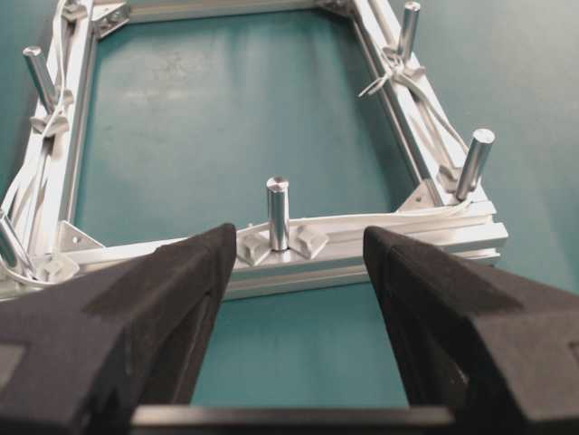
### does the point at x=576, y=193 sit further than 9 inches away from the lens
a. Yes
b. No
a

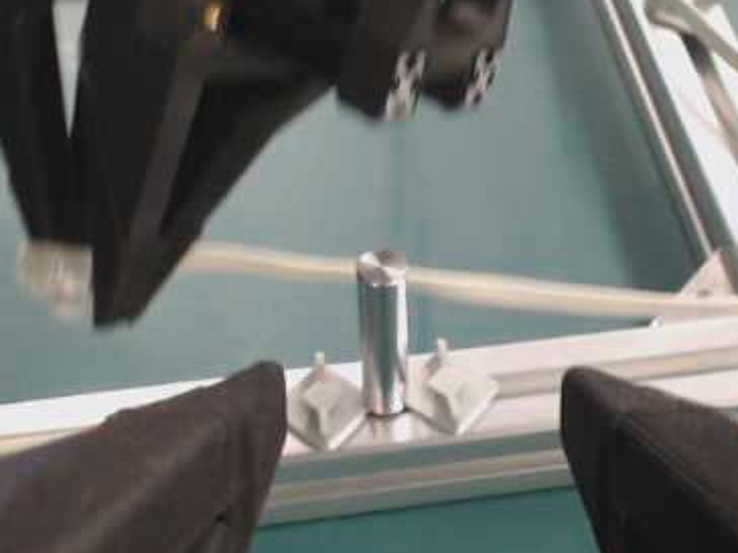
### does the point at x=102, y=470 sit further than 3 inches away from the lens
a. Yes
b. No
a

